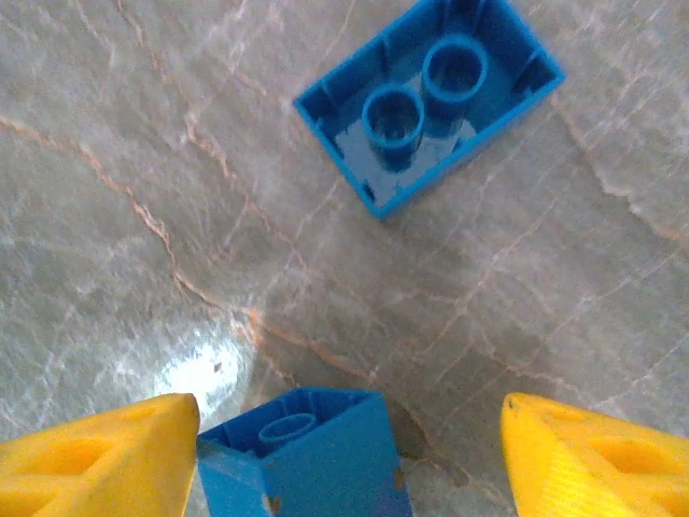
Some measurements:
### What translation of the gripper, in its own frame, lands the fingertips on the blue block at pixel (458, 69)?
right 2.4 centimetres; up 6.9 centimetres; forward 3.2 centimetres

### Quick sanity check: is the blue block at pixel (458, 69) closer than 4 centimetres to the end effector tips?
nope

